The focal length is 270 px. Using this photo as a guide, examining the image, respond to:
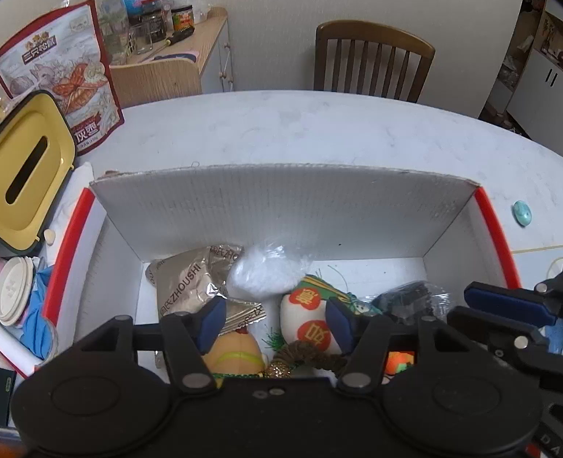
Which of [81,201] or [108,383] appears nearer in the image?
[108,383]

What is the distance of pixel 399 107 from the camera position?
40.0cm

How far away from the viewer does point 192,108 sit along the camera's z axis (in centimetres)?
37.6

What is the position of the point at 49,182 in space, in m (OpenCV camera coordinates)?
(-0.292, -0.063, 0.246)

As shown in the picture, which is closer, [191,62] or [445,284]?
[445,284]

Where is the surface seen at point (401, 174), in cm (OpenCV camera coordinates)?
(7.5, -3.4, 15.5)

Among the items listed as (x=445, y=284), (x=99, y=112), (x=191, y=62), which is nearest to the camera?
(x=445, y=284)

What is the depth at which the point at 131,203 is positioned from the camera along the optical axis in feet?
0.544

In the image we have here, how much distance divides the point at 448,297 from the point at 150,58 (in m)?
0.670

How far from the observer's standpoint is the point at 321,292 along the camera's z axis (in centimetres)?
18.2

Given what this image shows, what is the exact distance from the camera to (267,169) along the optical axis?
154 mm

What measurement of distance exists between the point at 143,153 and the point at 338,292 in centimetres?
30.0

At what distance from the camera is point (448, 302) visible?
0.178m

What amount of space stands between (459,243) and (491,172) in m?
0.265

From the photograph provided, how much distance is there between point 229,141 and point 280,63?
0.790 meters

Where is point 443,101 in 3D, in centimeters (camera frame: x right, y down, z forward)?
(77.7, -62.2, 103.5)

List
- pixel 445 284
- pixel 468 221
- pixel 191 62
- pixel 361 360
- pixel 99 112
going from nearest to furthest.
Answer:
pixel 361 360 → pixel 468 221 → pixel 445 284 → pixel 99 112 → pixel 191 62

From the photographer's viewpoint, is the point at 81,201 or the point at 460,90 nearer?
the point at 81,201

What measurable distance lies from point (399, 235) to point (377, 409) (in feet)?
0.597

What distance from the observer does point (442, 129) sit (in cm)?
37.6

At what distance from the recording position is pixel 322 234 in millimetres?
206

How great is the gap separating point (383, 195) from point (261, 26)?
94.0 cm

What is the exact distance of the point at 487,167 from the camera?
1.099ft
